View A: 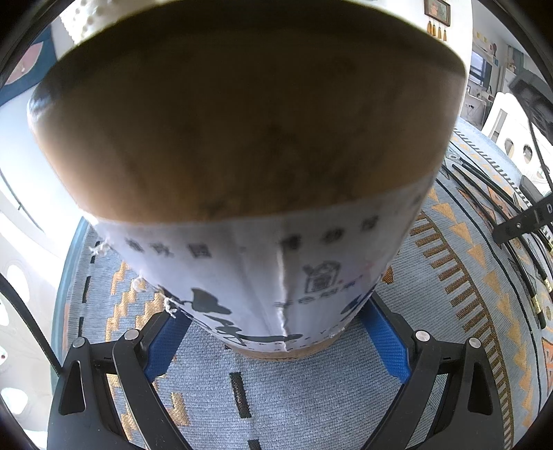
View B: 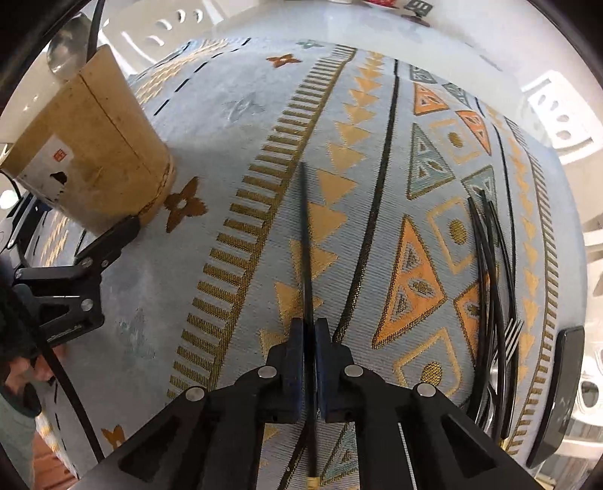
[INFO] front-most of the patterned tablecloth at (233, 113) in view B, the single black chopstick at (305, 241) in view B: single black chopstick
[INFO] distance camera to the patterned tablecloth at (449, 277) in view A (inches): 10.8
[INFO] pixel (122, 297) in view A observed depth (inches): 11.9
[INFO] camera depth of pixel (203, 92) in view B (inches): 6.5
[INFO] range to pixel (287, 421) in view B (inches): 2.5
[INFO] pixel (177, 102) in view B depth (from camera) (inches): 6.4
